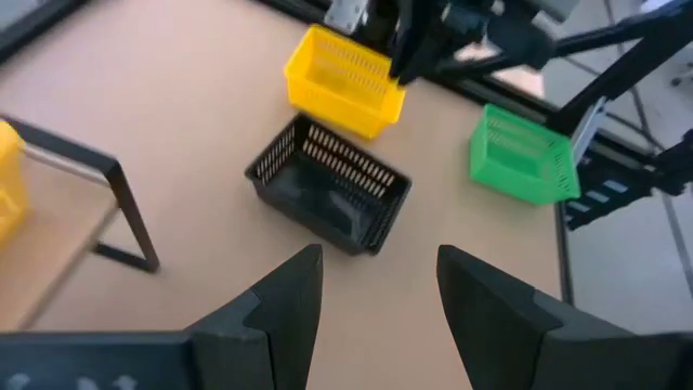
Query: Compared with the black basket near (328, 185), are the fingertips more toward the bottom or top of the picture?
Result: The fingertips are closer to the bottom edge than the black basket near (328, 185).
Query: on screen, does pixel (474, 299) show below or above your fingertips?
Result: Pixel (474, 299) appears below the fingertips in the 2D image.
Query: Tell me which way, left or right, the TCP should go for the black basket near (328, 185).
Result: I'd say left.
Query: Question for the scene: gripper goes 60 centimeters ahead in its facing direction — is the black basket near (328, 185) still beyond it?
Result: No.
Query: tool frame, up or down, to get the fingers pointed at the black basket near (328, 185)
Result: Shift down.
